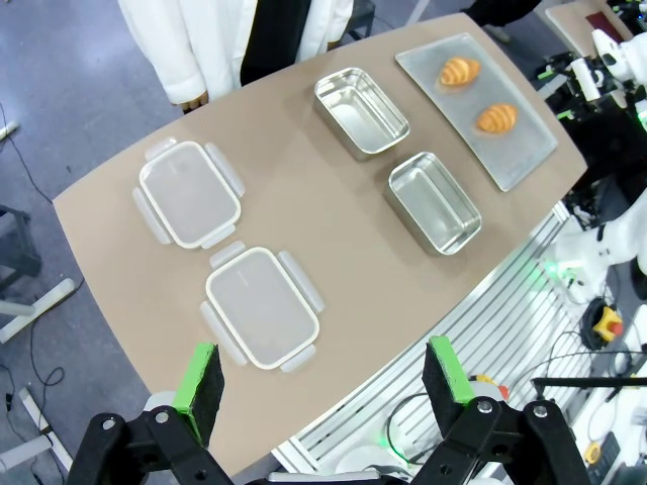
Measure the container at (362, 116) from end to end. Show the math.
Physical size ≈ 18.6 cm
Endpoints: (330, 75), (387, 148)
Size in the image = sqrt((387 - 330)^2 + (148 - 75)^2) = 93 px
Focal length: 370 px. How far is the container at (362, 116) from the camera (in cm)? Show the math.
Depth = focal length * physical size / size in the image = 370 * 18.6 / 93 = 74.0 cm
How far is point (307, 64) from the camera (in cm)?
72.9
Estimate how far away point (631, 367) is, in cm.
85.8
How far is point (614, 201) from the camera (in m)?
1.835
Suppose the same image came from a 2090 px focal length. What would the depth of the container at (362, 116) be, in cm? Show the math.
Depth = focal length * physical size / size in the image = 2090 * 18.6 / 93 = 418.0 cm
